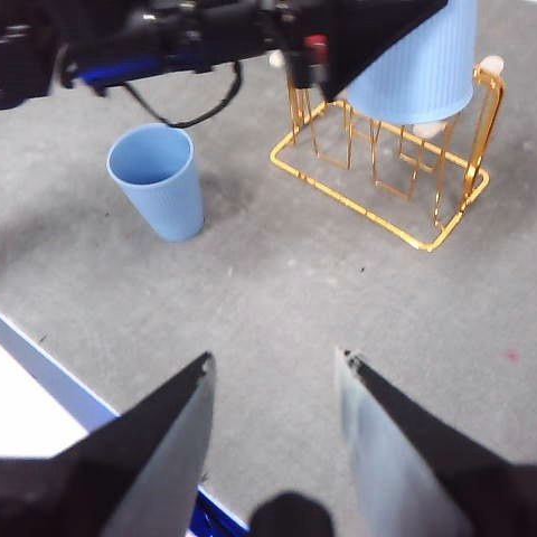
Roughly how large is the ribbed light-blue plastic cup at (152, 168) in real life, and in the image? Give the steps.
Real span ≈ 11.7 cm
Opposite edges: (145, 126), (164, 238)
Apparent span = √((164 - 145)² + (238 - 126)²) = 114 px
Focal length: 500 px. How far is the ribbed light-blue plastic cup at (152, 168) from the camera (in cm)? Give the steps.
Depth = focal length × real span / apparent span = 500 × 11.7 / 114 = 51.3 cm
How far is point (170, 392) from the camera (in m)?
0.103
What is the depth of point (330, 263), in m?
0.524
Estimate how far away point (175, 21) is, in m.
0.285
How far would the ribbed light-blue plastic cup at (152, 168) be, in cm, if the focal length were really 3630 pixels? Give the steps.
Depth = focal length × real span / apparent span = 3630 × 11.7 / 114 = 372.6 cm
